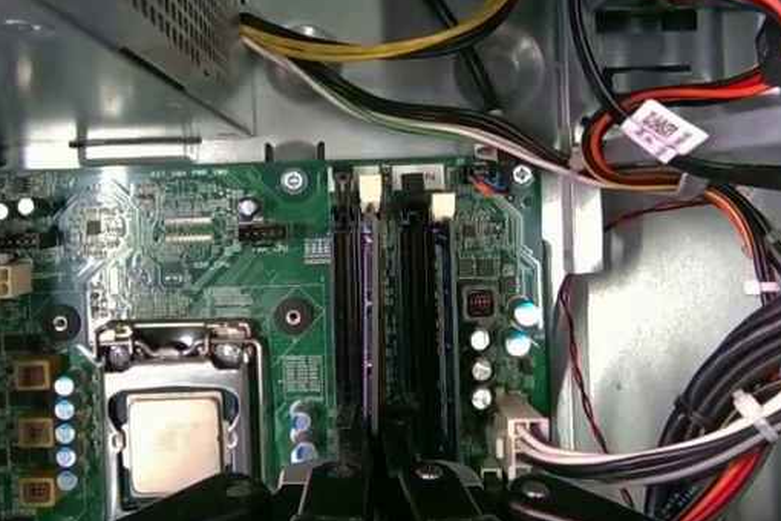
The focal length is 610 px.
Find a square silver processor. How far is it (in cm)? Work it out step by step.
Pixel: (175, 429)
Opposite edges: (126, 445), (222, 445)
Apparent span = 222 − 126 = 96 px
Physical span ≈ 3.0 cm
Depth = focal length × physical span ÷ apparent span = 610 × 3.0 ÷ 96 = 19.1 cm
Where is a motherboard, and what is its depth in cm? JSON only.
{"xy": [80, 344], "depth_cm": 19.4}
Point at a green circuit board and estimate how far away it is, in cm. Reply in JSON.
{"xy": [138, 244], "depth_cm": 19.4}
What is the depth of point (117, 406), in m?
0.19
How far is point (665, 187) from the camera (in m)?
0.17
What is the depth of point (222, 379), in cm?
18.8
